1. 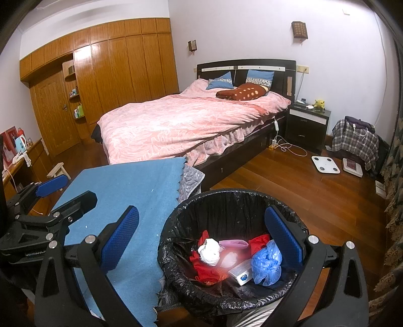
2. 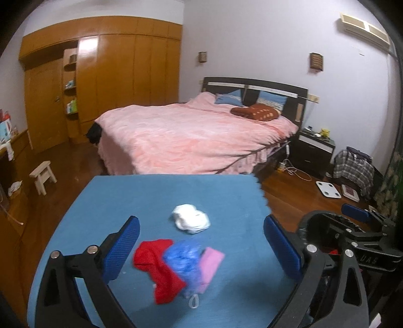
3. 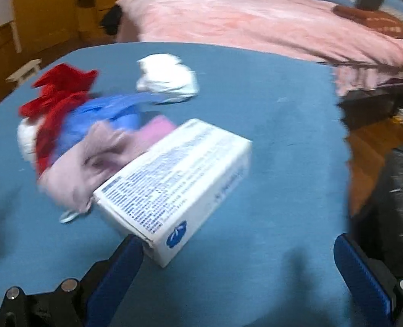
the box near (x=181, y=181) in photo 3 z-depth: 14 centimeters
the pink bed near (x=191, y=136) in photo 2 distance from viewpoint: 80 centimeters
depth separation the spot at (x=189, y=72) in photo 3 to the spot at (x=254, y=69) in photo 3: 7 centimeters
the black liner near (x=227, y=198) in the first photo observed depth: 43 centimeters
